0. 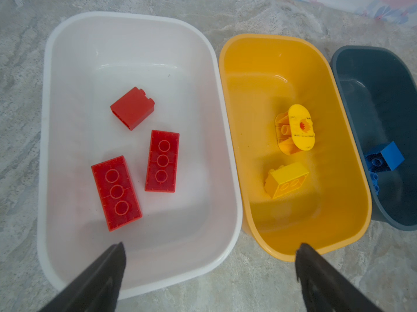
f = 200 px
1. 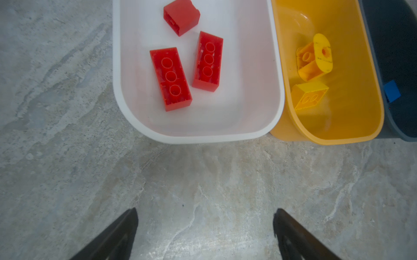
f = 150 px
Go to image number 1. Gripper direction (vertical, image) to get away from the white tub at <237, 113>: down.
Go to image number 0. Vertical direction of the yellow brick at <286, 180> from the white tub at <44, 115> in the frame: down
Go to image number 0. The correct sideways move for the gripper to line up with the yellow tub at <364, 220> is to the right.
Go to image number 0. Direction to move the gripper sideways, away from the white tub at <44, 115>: right.
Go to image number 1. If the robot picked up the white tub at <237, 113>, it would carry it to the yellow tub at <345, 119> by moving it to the right in the frame.
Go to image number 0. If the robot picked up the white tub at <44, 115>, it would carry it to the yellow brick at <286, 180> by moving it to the right in the frame.
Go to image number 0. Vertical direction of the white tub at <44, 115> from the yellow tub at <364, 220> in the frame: up
